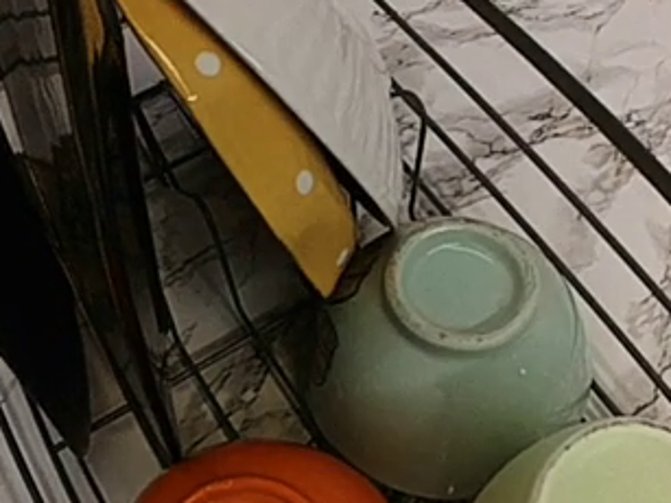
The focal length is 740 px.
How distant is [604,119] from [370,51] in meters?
0.084

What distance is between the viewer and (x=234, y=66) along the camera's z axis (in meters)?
0.193

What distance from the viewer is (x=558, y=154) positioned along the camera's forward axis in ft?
1.265

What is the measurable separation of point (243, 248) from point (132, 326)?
0.494 ft

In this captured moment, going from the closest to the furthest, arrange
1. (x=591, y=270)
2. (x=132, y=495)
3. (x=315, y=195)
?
(x=315, y=195), (x=132, y=495), (x=591, y=270)

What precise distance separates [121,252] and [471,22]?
32.1 centimetres

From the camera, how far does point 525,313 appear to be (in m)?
0.241

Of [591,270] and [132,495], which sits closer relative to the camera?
[132,495]

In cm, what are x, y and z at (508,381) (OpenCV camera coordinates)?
(5.9, 4.4, 24.5)

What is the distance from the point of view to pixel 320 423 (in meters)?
0.282

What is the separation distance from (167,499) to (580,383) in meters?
0.157

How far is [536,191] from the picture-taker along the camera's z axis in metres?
0.371

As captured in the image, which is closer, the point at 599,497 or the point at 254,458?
the point at 599,497

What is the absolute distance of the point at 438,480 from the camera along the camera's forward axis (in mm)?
258

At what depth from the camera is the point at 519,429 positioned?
25.1cm

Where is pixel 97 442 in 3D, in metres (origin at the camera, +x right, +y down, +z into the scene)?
(-0.104, 0.080, 0.300)

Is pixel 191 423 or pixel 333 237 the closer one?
pixel 333 237

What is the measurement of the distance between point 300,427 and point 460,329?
96 mm

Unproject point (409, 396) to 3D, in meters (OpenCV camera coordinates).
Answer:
(0.025, 0.049, 0.246)

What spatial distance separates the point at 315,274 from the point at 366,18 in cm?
25.0

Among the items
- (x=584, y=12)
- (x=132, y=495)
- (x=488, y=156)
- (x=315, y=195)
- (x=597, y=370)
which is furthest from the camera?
(x=584, y=12)

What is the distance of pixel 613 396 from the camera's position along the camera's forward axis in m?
0.310

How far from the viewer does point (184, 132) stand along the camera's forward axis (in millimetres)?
389
